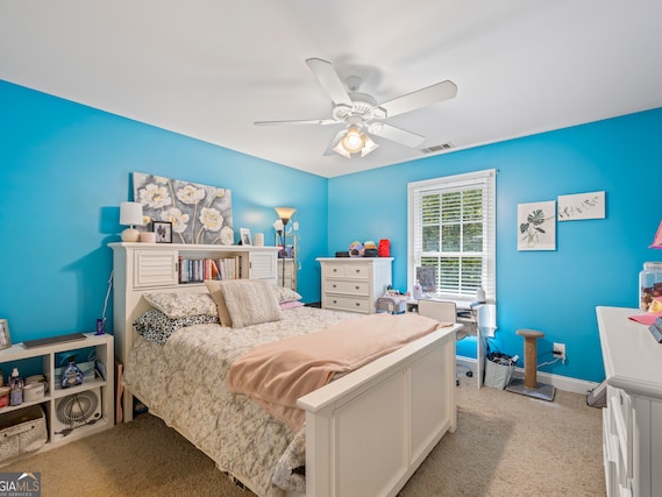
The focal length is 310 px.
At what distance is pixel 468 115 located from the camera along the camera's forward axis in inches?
110

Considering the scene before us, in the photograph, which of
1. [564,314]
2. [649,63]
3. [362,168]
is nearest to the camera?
[649,63]

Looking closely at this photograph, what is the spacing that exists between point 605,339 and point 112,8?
272 cm

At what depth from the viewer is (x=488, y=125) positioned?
9.77 ft

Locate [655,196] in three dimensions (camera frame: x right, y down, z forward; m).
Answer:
(2.78, -0.45, 2.59)

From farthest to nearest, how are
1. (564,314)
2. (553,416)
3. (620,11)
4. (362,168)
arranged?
(362,168) → (564,314) → (553,416) → (620,11)

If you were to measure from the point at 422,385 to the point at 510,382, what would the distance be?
178cm

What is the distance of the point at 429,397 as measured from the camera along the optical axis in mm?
2042

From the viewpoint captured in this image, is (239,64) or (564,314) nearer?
(239,64)

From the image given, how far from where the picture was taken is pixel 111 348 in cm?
253

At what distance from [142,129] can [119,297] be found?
1.56 m

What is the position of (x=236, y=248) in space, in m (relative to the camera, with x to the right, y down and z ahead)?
(-0.99, 0.00, 3.32)

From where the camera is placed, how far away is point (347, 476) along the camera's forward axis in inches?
52.7

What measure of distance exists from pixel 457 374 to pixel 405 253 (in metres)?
1.59

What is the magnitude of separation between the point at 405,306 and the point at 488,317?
91cm

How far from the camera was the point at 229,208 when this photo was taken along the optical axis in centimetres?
361

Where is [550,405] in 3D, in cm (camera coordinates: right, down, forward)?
(194, 138, 269)

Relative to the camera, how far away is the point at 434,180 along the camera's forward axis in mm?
3878

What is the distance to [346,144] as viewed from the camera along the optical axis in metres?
2.31

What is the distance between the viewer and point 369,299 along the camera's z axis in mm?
3895

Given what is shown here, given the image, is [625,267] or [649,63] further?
[625,267]

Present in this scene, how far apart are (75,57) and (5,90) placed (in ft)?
2.56
